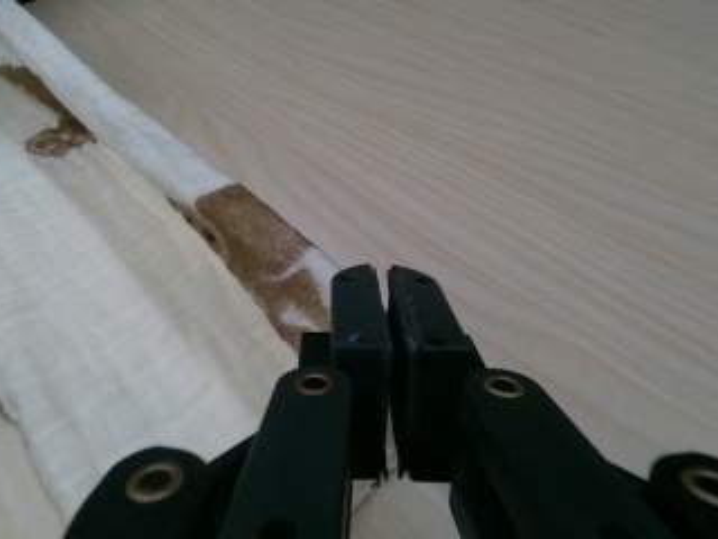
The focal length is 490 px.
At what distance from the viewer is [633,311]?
0.181 metres

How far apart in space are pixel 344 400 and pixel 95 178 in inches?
8.20

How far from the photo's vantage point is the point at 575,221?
0.687 ft

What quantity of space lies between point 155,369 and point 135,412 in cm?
1.6

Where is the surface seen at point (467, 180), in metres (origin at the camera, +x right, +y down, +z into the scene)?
(0.049, -0.040, 0.224)

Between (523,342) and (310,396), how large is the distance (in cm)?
12.3

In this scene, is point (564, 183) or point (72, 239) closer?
point (72, 239)

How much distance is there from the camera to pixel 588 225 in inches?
8.17

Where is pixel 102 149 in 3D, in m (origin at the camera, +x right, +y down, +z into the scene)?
(-0.127, -0.059, 0.233)

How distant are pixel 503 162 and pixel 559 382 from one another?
11.2 cm

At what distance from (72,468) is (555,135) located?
9.66 inches

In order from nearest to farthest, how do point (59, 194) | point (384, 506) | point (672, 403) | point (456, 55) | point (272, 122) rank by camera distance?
1. point (384, 506)
2. point (672, 403)
3. point (59, 194)
4. point (272, 122)
5. point (456, 55)

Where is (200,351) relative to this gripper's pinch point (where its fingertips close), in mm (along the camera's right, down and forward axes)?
(-57, 22, 54)

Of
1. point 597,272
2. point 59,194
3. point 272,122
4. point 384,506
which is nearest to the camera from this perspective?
point 384,506

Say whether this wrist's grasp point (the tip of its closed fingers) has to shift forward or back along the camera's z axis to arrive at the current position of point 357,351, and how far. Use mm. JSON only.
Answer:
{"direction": "back", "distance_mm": 39}

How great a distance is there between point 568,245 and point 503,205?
32 mm

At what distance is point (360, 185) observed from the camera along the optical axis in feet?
0.724

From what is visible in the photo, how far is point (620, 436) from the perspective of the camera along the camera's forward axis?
0.498 ft

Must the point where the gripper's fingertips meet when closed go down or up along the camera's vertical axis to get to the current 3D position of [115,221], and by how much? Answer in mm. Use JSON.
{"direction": "up", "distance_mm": 27}

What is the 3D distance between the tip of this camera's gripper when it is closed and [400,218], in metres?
0.101

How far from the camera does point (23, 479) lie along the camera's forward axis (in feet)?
0.455

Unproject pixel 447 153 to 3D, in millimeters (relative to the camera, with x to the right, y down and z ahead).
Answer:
(42, -55, 236)

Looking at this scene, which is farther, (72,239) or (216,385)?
(72,239)

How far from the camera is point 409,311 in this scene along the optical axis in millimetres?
85

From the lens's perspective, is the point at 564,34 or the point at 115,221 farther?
the point at 564,34

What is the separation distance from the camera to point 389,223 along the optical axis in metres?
0.206

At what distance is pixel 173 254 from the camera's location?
193 mm
